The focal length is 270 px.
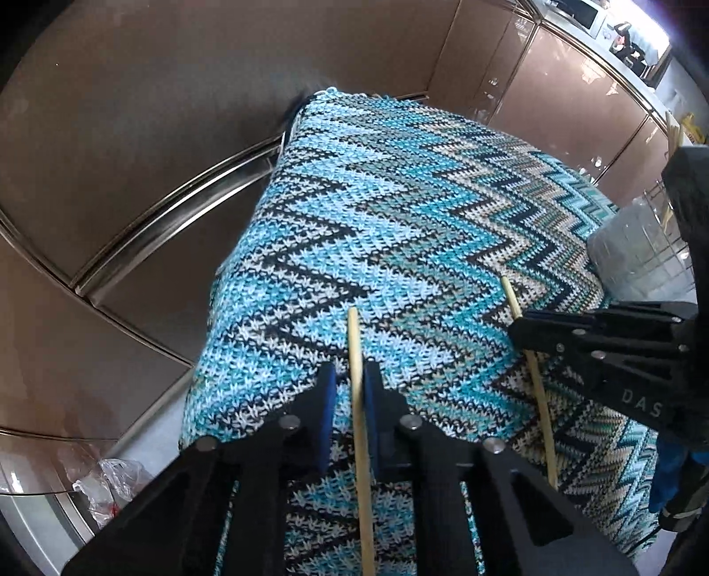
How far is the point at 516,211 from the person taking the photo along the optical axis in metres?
0.191

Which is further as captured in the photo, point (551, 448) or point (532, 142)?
point (532, 142)

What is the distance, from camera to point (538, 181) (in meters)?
0.222

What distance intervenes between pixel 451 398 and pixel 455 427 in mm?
16

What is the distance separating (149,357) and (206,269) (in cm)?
16.8

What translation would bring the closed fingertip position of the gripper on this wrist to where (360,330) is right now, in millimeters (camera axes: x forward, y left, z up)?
(2, -5, 19)

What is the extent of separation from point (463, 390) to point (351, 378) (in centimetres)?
5.9

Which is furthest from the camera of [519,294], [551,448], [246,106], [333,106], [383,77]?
[383,77]

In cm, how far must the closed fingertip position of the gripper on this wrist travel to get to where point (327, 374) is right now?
2.3

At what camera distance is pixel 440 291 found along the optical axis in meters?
0.148

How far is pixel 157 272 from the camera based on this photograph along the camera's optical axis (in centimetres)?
22.9

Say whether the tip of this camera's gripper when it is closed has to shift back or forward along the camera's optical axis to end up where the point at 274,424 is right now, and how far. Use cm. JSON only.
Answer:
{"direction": "back", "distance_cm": 5.3}

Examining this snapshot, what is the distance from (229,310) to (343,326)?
58 mm

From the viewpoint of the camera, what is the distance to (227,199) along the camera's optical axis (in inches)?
9.58

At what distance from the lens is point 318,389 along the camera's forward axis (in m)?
0.100

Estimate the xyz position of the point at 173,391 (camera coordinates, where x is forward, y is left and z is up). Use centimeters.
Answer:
(42.9, 34.7, -18.3)

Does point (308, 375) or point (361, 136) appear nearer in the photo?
point (308, 375)

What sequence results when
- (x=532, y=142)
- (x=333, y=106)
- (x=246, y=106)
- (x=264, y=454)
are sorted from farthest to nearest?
(x=532, y=142) → (x=333, y=106) → (x=246, y=106) → (x=264, y=454)

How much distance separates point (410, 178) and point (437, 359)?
0.427 ft

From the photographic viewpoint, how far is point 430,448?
0.220ft

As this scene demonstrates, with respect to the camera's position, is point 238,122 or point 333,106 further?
point 333,106

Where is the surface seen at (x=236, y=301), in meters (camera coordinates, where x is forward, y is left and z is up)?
(0.130, 0.058, -0.002)

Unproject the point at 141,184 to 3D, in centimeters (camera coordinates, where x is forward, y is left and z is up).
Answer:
(16.0, 17.2, 9.3)

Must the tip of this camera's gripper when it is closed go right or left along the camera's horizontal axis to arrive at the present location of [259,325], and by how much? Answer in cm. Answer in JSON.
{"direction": "left", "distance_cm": 4.3}

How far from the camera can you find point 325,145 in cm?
18.8

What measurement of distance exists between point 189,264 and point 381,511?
0.944 ft

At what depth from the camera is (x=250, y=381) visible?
0.113 m
